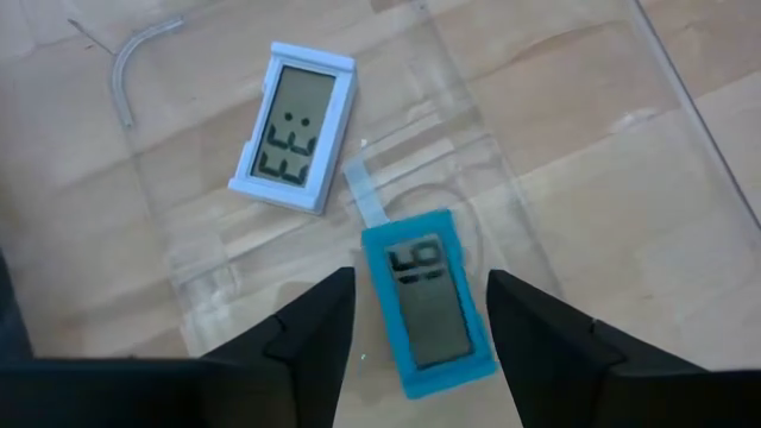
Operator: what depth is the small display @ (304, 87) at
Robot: 0.151 m
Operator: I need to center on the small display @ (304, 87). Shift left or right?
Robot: left
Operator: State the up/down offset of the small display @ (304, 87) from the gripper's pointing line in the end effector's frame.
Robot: up 0.052 m
